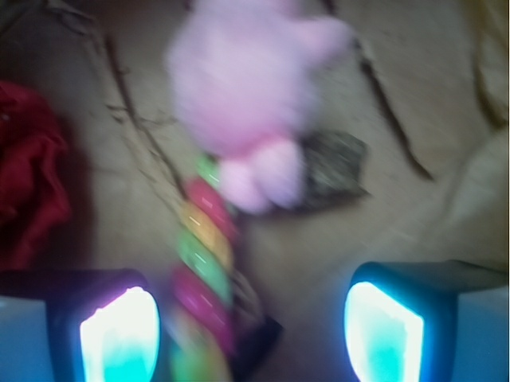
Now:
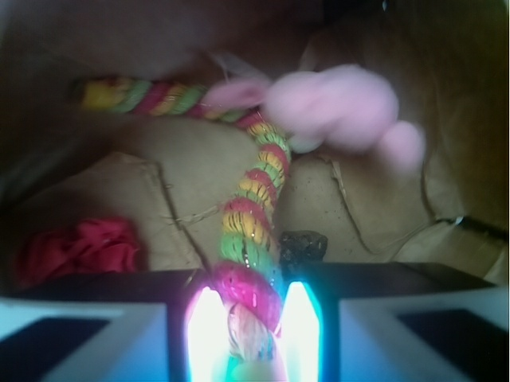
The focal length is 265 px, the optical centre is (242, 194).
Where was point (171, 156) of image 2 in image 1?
[131, 28]
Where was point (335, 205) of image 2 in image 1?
[367, 112]
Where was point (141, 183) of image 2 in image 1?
[83, 58]
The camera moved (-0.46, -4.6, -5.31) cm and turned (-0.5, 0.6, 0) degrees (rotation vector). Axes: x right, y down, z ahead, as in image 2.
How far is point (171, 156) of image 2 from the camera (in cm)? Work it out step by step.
Same point in image 1: (131, 28)
Lens distortion: too large to triangulate
Depth ≈ 15.4 cm
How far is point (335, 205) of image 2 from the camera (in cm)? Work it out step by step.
Same point in image 1: (367, 112)
Lens distortion: small
Corrected for the turn = (367, 112) rotated by (0.5, -0.6, 0) degrees = (364, 110)
Disparity in y = 110 - 205 = -95 px
Pixels from centre = 110 - 194 = -84 px
Depth = (focal length · move down - pixels from centre · move ahead) / disparity = (265 · (-4.6) - (-84) · (-5.31)) / (-95) = (-1219 - 446.04) / (-95) = -1665.04 / (-95) = 17.5 cm
